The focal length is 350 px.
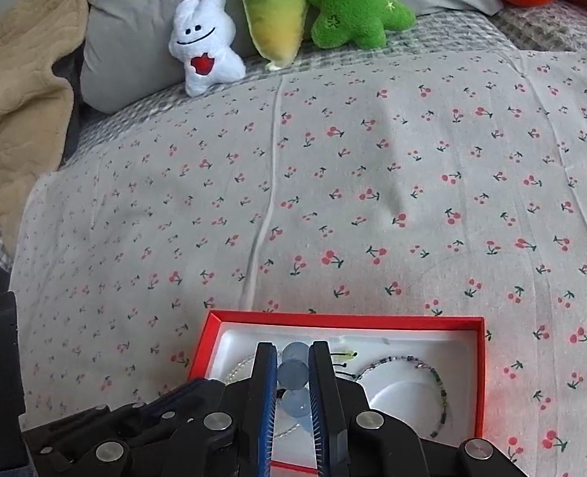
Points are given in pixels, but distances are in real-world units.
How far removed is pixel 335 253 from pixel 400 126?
0.147 metres

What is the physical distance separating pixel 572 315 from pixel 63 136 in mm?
904

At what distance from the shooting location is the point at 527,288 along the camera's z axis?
20.8cm

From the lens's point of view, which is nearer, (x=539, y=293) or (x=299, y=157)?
(x=539, y=293)

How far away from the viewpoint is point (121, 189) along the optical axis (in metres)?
0.446

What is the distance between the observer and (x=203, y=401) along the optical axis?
16.9 cm

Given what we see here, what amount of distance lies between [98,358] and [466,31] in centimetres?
67.2

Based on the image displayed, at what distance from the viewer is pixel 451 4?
0.504 m

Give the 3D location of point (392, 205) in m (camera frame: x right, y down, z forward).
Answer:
(0.084, -0.029, 0.294)

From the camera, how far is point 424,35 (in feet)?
1.520

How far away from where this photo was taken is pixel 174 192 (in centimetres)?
40.4

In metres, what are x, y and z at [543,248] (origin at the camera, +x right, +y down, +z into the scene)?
(0.193, 0.004, 0.225)

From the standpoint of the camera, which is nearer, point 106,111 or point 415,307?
point 415,307

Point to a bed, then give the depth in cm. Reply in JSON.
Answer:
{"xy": [406, 180], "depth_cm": 29.8}

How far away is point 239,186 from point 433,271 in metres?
0.223

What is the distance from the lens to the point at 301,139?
36.4cm

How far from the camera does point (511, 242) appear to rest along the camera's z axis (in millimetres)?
238

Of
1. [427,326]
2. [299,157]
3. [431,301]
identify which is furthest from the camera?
[299,157]
